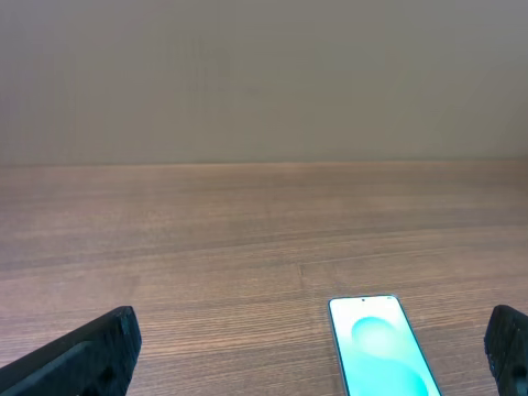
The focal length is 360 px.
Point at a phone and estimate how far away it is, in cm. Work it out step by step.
Location: (381, 341)
Edge pixels: (338, 357), (416, 340)
Size in pixels = sqrt((416 - 338)**2 + (357 - 340)**2) = 80 px
Physical size ~ 6.9 cm
Depth = focal length * physical size / size in pixels = 360 * 6.9 / 80 = 31.1 cm
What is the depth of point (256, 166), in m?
0.61
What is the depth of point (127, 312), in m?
0.09
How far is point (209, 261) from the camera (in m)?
0.39
